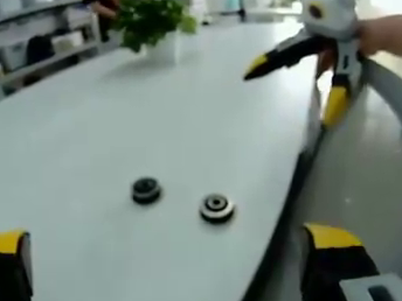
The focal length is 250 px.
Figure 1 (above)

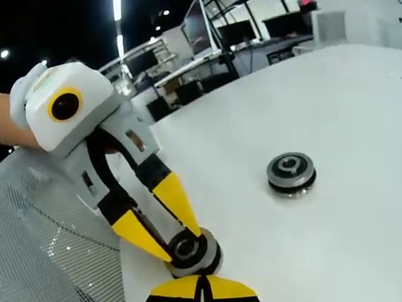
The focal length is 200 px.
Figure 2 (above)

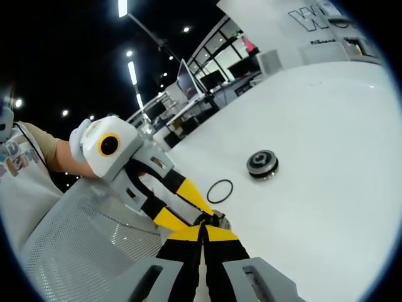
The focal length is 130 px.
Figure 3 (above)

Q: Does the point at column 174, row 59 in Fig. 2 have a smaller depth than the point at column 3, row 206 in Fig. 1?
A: no
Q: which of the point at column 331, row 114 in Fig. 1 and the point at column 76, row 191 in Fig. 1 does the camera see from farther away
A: the point at column 76, row 191 in Fig. 1
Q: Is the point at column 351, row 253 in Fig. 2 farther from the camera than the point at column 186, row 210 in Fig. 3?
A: no
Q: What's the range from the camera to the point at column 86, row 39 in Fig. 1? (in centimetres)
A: 254.5 cm
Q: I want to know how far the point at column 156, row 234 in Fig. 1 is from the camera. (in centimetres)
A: 29.4 cm
